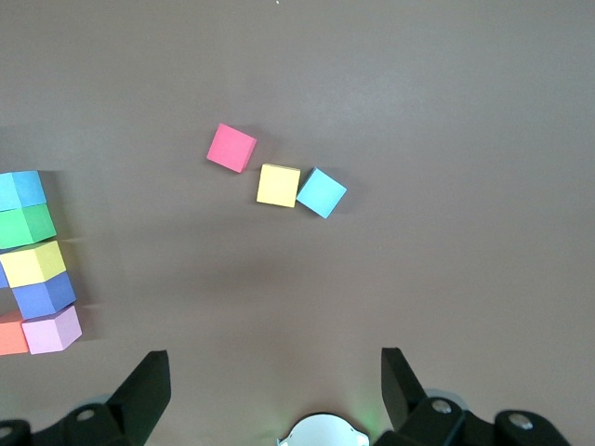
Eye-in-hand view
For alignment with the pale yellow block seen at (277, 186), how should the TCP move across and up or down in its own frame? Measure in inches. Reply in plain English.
Aligning the claw with the pale yellow block seen at (277, 186) in the gripper's frame takes 0.8 inches to the left and 2.8 inches up.
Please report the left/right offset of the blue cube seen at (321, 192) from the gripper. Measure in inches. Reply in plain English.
The lateral move that lines the hand up with the blue cube seen at (321, 192) is 1.9 inches to the right.
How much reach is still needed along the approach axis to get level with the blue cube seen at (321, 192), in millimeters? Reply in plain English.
Along the gripper's pointing direction, the blue cube seen at (321, 192) lies ahead of the fingertips by 430 millimeters.
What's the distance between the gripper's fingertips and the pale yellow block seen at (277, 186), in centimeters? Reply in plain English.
The gap from the gripper tips to the pale yellow block seen at (277, 186) is around 43.4 centimeters.
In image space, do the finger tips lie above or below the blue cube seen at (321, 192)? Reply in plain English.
The finger tips appear below the blue cube seen at (321, 192) in the shot.
